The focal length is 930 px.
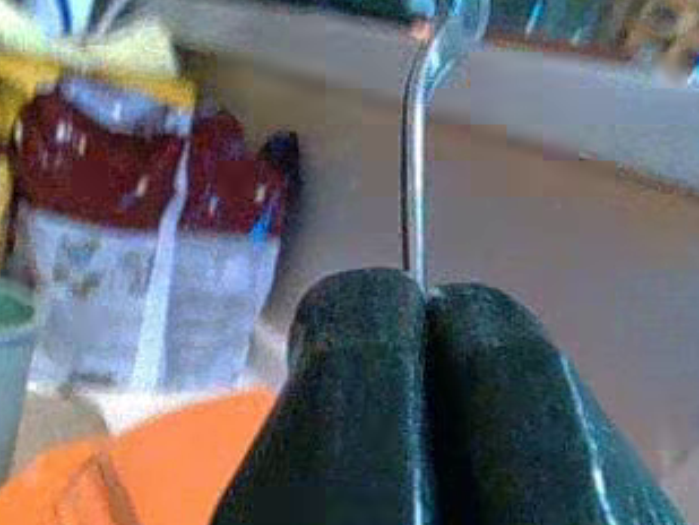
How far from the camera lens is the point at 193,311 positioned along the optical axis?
53.7 cm

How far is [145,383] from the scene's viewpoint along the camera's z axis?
0.529 metres

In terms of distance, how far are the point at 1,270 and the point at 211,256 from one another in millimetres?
115

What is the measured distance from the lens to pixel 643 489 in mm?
64

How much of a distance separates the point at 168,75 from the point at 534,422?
617 millimetres

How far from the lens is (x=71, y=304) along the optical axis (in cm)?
49.7

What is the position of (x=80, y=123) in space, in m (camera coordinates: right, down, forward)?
(-0.146, -0.075, 0.493)

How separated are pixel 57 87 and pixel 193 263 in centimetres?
12.4

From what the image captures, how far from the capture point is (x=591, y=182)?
0.373 meters

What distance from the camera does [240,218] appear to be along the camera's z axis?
533 mm

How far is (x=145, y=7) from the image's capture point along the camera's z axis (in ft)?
2.170

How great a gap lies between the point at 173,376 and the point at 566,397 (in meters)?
0.487

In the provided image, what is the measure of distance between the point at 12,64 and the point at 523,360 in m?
0.535

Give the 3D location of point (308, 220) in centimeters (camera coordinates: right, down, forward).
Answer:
(-2.4, -2.5, 54.1)

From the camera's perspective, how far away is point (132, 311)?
51.3 centimetres

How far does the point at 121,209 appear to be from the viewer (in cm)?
49.7

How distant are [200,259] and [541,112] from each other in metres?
0.244

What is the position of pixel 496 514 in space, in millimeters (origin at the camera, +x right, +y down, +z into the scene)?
(10, 17, 63)
